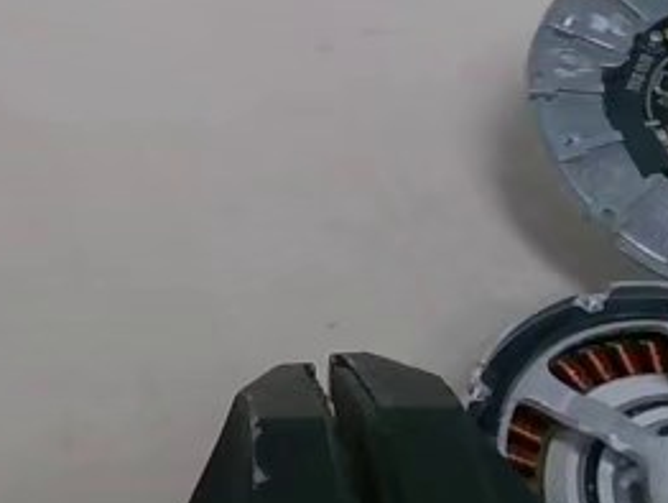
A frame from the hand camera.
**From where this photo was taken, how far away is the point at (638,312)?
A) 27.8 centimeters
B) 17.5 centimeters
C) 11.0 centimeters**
B

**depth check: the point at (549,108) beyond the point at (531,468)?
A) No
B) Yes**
B

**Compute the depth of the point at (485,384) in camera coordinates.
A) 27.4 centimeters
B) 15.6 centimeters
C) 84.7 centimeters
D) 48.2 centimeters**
B

